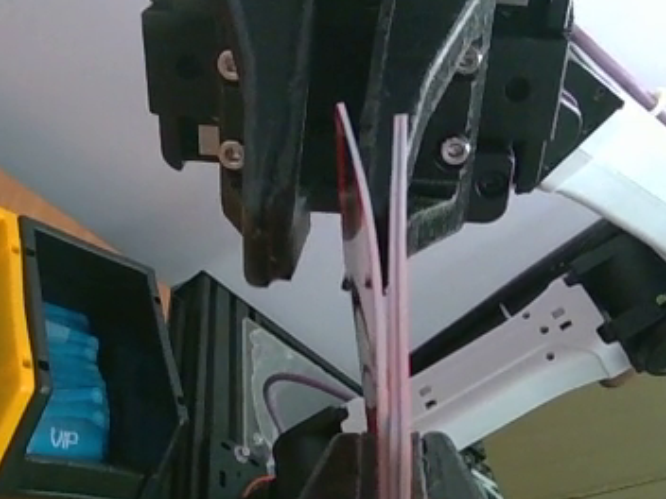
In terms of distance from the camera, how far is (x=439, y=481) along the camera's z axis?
7.9 cm

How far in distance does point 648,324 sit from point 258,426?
398 millimetres

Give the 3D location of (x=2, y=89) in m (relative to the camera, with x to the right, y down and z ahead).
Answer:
(-0.294, -0.143, 0.668)

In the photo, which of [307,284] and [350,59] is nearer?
[350,59]

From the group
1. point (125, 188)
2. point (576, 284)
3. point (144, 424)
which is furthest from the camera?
point (125, 188)

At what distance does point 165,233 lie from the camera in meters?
0.781

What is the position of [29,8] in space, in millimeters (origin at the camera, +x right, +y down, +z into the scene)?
(-257, -205, 630)

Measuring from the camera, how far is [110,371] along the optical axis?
0.575 m

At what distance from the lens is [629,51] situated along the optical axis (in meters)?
0.699

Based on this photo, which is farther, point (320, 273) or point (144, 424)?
point (320, 273)

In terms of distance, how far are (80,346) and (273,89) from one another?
0.494m

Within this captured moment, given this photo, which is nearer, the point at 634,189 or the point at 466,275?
the point at 634,189

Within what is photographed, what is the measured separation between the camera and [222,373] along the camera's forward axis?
28.80 inches

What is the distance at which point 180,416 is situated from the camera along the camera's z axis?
1.714 feet

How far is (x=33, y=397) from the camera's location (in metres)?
0.434

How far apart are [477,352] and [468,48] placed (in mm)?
399

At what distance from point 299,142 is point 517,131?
87 millimetres

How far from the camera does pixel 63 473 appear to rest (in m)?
0.463

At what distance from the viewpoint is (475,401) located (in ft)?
1.641

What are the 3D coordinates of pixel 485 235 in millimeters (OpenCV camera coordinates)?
(173, -16, 831)

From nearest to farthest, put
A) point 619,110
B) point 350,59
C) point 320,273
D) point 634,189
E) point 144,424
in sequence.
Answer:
point 350,59
point 619,110
point 634,189
point 144,424
point 320,273

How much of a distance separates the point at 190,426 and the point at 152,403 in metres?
0.116

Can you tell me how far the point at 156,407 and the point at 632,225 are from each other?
1.129ft
